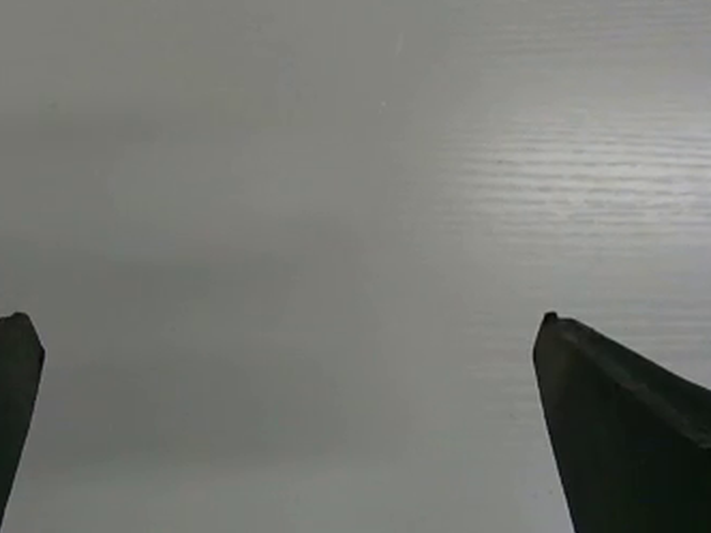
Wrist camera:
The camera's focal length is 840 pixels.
- Range to the surface at (28, 403) in cm? Answer in JSON.
- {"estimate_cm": 14.3}
- How far away does the surface at (123, 275) sit from the point where this was shot in cm? Answer in JSON.
- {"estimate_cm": 29.8}
- Please estimate how far the surface at (352, 80) lies from the surface at (28, 403). (in cm) Answer in JSON.
- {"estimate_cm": 18.2}
- is the surface at (412, 200) nearer to camera compared to the surface at (564, 427)
Answer in JSON.
- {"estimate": false}
